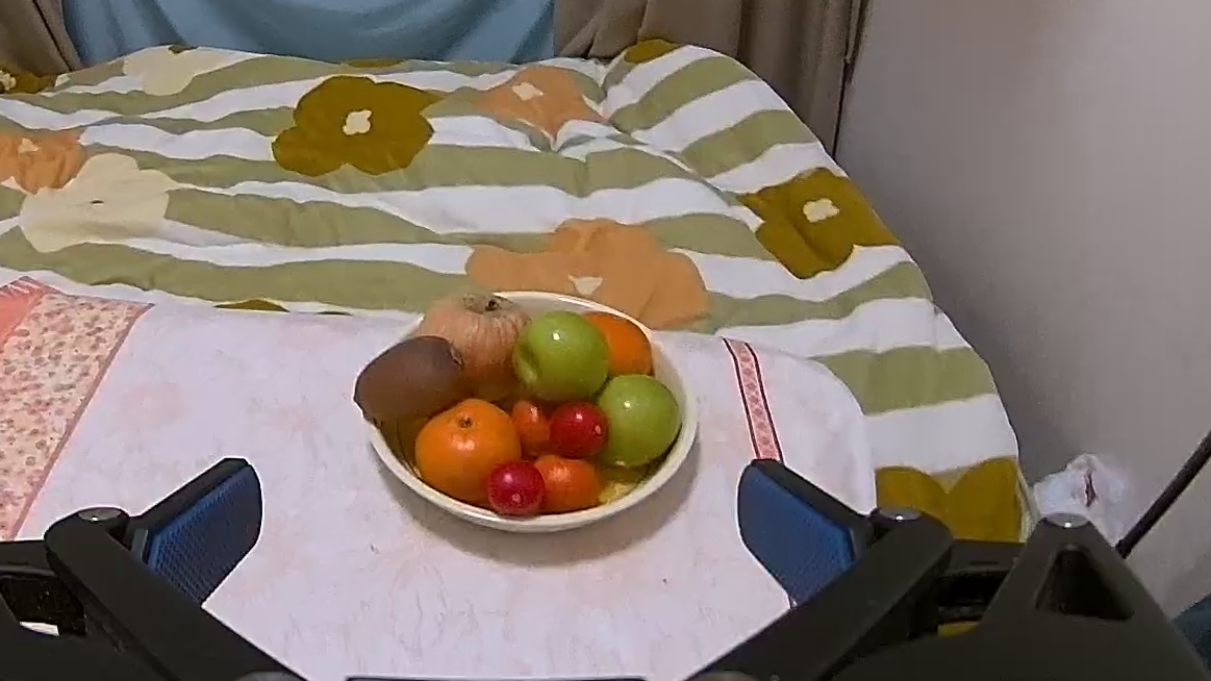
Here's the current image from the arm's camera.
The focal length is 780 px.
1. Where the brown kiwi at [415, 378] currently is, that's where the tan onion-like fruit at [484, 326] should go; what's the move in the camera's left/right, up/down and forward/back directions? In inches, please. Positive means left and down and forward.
1.4, 1.0, -1.4
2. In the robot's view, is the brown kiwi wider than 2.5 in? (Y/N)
N.
